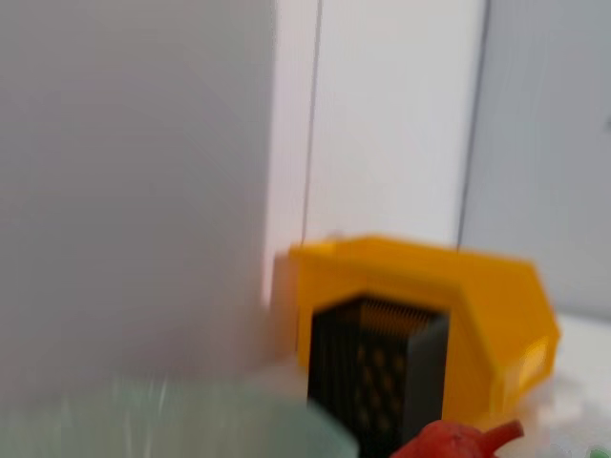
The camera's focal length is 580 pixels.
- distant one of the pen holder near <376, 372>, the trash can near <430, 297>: the trash can
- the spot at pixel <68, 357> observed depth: 410 mm
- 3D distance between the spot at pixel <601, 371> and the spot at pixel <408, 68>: 388 mm
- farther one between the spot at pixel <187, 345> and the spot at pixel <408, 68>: the spot at pixel <408, 68>
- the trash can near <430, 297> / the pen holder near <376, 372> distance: 115 mm
